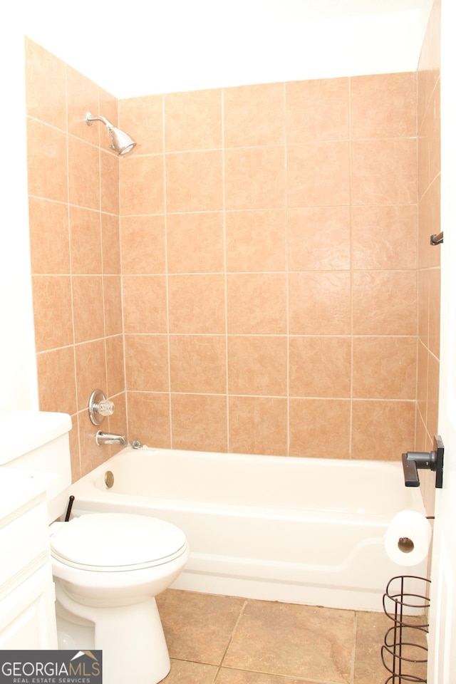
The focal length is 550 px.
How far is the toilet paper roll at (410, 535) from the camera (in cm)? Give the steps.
Endpoints: (408, 510), (407, 567)
True span ~ 13.2 cm
Apparent span = sqrt((408 - 407)**2 + (567 - 510)**2) = 57 px
Depth = focal length * true span / apparent span = 550 * 13.2 / 57 = 127.4 cm
